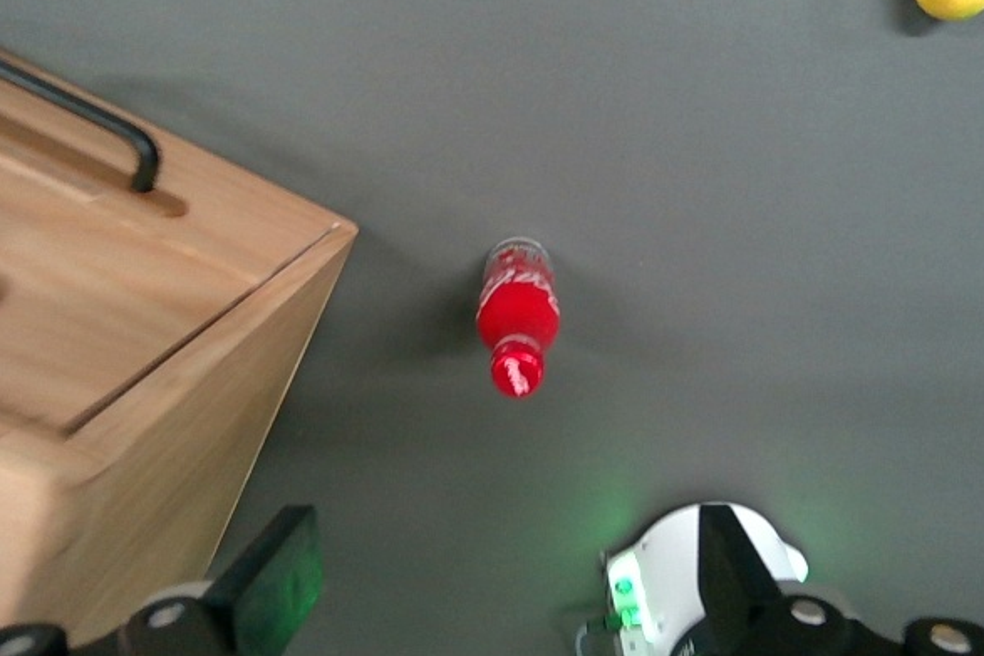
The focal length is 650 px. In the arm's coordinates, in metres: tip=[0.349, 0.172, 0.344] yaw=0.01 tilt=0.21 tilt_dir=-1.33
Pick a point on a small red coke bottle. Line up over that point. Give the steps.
Small red coke bottle: at (515, 319)
Spot straight below the gripper: (506, 215)
Gap right in the image ≈ 0.004 m
Gap up in the image ≈ -0.033 m
Image right, in the arm's axes = (cos(yaw), sin(yaw)) = (cos(0.01), sin(0.01)) = (1.000, 0.010)
Image up, in the arm's axes = (-sin(yaw), cos(yaw)) = (-0.010, 1.000)
Move = gap right × image right + gap up × image up = 0.004 × (1.000, 0.010) + (-0.033) × (-0.010, 1.000) = (0.004, -0.033) m
New position = tip + move = (0.349, 0.172) + (0.004, -0.033) = (0.353, 0.139) m
Distance to move = √(0.004² + (-0.033)²) = 0.033 m
Lined up before moving (within 0.02 m)? 0.033 ≥ 0.02, so no
